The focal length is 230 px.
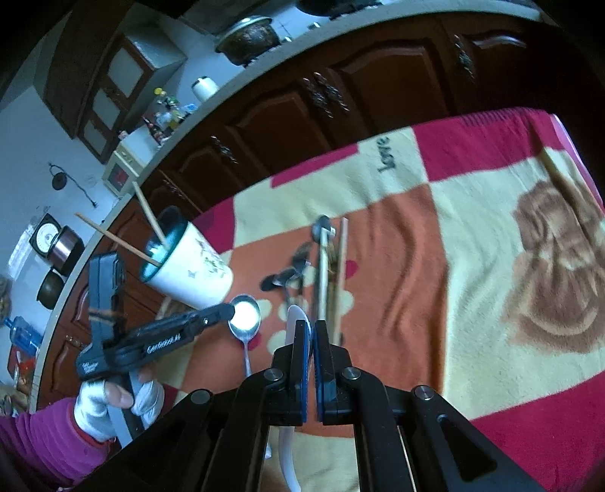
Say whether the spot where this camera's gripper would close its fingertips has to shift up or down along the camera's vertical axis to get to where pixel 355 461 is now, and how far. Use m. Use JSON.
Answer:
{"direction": "down", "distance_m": 0.112}

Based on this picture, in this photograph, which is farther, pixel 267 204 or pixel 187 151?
pixel 187 151

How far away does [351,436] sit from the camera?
14.8 cm

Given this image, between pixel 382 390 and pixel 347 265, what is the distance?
195 mm

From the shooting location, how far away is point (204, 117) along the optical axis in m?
0.62

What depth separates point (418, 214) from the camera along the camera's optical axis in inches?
9.31

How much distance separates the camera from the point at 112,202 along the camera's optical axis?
1.30 meters

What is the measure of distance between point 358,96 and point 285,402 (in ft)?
2.28

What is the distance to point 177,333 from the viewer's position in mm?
172

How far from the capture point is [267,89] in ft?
1.75

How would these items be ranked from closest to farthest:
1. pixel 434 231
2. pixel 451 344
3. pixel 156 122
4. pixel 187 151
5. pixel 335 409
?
pixel 335 409 < pixel 451 344 < pixel 434 231 < pixel 187 151 < pixel 156 122

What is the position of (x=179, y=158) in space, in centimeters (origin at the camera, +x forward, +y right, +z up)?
(80.1, -52.7, 46.7)

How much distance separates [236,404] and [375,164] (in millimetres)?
310

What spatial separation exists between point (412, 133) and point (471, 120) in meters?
0.09

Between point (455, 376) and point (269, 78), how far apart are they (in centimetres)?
75.5

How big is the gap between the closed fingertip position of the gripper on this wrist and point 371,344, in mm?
89

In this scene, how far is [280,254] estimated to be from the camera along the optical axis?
33.3 cm

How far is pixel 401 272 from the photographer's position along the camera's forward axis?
0.704 feet

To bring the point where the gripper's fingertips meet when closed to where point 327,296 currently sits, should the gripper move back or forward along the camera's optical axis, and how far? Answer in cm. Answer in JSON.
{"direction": "forward", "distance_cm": 11.6}

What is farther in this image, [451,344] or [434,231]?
[434,231]

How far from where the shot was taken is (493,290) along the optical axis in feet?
0.49

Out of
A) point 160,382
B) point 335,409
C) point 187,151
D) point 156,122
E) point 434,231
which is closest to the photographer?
point 335,409

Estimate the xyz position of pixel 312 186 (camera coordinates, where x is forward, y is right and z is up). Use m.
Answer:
(0.337, 0.013, 0.125)

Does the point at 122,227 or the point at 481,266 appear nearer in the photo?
the point at 481,266

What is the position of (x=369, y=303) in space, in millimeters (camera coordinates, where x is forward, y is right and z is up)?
(215, 62, -33)

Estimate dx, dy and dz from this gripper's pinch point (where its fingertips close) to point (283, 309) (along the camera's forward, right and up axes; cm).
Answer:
(14.1, -2.6, -1.0)

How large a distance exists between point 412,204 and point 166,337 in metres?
0.28
